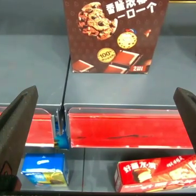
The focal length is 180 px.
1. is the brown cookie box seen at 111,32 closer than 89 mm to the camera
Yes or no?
No
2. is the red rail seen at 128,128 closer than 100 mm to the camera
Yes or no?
No
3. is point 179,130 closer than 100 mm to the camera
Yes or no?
No
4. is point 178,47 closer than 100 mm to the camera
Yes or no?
No
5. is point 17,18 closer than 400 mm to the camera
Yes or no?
Yes
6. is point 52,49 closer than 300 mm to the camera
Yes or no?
Yes
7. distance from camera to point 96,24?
Approx. 167 mm
